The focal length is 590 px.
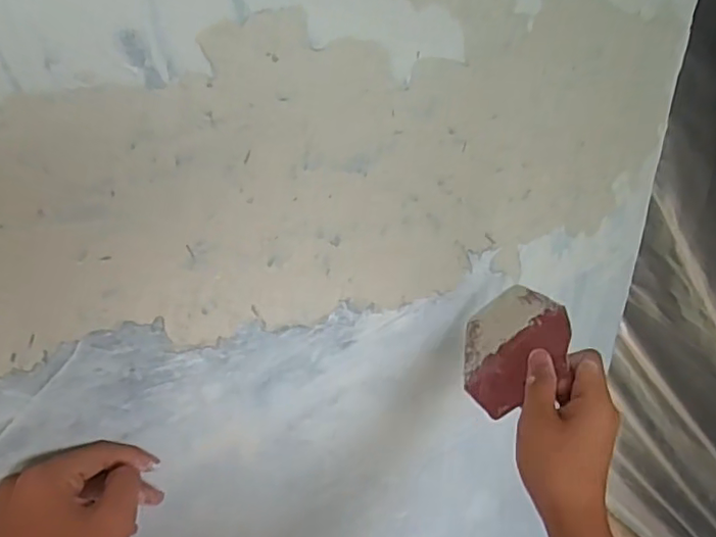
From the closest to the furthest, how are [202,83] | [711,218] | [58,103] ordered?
1. [58,103]
2. [202,83]
3. [711,218]

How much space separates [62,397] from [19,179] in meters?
0.139

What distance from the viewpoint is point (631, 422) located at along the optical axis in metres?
1.155

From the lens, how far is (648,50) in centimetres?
50.4

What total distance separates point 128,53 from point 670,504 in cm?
127.6

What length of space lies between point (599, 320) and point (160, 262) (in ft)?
1.661

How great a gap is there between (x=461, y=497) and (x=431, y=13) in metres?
0.531

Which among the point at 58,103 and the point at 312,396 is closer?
the point at 58,103

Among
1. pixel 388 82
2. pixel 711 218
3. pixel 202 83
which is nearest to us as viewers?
pixel 202 83

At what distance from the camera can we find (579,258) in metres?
0.592

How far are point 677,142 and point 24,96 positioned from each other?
2.288 feet

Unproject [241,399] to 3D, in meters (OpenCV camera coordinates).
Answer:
(-0.086, 0.098, 0.442)

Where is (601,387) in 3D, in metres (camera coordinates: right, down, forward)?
(0.168, 0.082, 0.402)

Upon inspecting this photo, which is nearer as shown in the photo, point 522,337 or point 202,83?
point 202,83

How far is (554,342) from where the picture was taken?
43.1 cm

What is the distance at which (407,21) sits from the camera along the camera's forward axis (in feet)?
1.225

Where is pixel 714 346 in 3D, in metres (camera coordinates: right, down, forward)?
(0.519, 0.114, 0.838)

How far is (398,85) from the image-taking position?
0.391 m

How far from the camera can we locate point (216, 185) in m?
0.355

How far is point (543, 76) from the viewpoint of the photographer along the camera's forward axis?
0.455 meters

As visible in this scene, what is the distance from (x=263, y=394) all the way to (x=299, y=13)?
26.9cm

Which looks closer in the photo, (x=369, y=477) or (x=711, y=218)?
(x=369, y=477)

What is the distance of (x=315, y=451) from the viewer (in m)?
0.509
